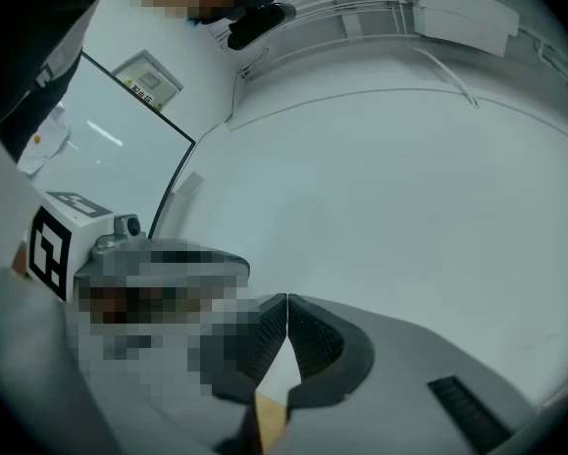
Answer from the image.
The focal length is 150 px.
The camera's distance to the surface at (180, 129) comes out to 61 cm.
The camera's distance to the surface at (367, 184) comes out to 43 cm.
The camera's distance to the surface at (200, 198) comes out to 84 cm.
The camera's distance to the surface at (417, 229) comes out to 33 cm.
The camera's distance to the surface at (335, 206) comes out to 46 cm.
